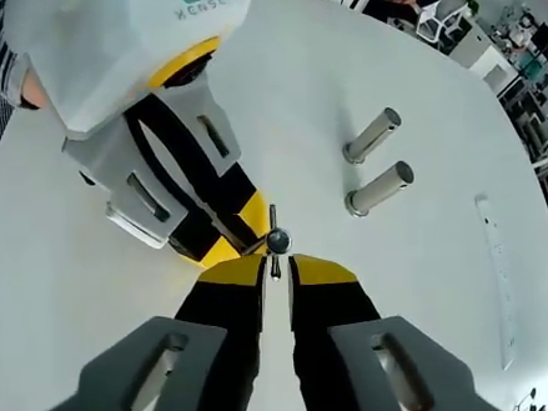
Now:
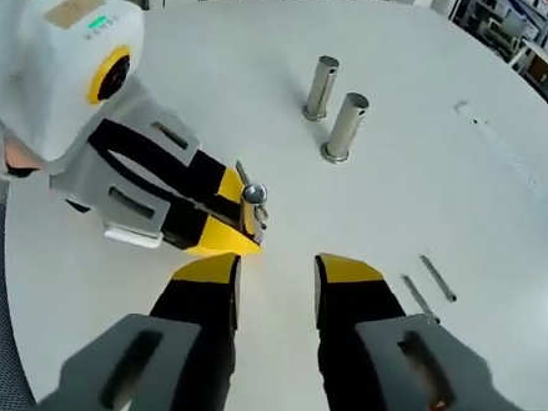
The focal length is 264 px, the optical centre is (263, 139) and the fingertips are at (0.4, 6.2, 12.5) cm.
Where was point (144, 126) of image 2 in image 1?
[189, 116]
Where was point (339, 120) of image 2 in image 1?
[378, 181]
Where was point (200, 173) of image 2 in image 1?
[229, 187]
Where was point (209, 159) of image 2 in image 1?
[243, 175]
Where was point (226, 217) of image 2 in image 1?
[237, 240]
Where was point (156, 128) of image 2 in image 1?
[202, 122]
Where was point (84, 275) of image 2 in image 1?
[69, 250]
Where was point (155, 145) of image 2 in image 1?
[194, 142]
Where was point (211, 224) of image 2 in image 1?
[221, 245]
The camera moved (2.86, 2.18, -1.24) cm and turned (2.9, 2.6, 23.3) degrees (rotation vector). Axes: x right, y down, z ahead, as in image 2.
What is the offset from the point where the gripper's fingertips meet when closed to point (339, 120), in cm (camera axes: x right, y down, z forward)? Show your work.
Same point in image 1: (378, 181)
Lens distortion: too large to triangulate
Estimated depth ≈ 20.7 cm
Right of the camera = (x - centre x) * depth / focal length = (339 - 263) * 20.7 / 264 = 6.0 cm
Down from the camera = (y - centre y) * depth / focal length = (120 - 139) * 20.7 / 264 = -1.5 cm
Offset = (right, down, depth) - fingertips = (6.0, -1.5, 20.7) - (0.4, 6.2, 12.5) = (5.6, -7.7, 8.2) cm
Between the fingers? no
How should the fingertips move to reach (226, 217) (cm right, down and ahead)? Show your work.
Same point in image 1: (237, 240)
Lens distortion: small
Without the rotation = (237, 240) rotated by (-2.9, -2.6, -23.3) degrees = (270, 260)
Disparity in x = 270 - 226 = 44 px
Pixels from centre = 270 - 263 = 7 px
Depth = (focal length * move right - pixels from centre * move ahead) / disparity = (264 * 2.86 - 7 * (-1.24)) / 44 = (755.04 - (-8.68)) / 44 = 763.72 / 44 = 17.4 cm
Right of the camera ≈ -2.5 cm
Down from the camera ≈ 5.4 cm
Offset = (right, down, depth) - fingertips = (-2.5, 5.4, 17.4) - (0.4, 6.2, 12.5) = (-2.9, -0.8, 4.9) cm
Between the fingers? no
